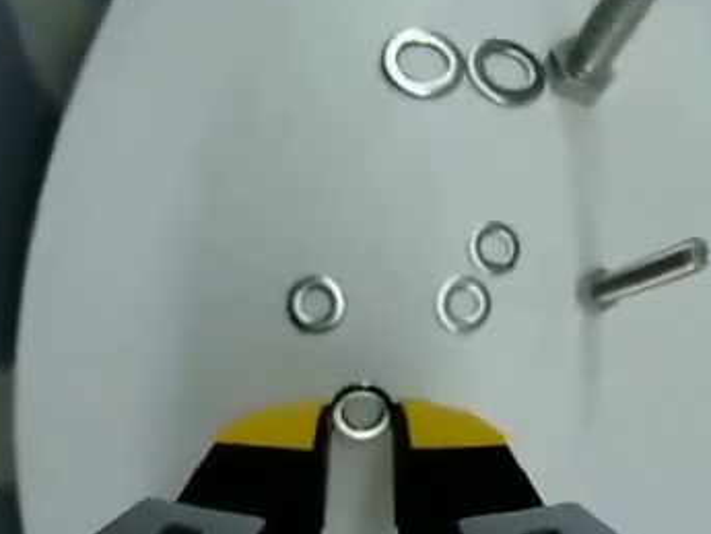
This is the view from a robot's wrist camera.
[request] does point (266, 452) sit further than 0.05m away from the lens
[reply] Yes.
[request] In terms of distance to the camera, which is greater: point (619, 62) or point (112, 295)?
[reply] Point (619, 62).
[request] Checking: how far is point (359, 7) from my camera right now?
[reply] Approx. 0.175m.
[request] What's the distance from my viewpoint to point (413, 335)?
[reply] Approx. 0.144m.
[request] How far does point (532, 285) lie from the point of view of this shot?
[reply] Approx. 0.147m.
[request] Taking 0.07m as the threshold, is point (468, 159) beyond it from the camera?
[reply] Yes.
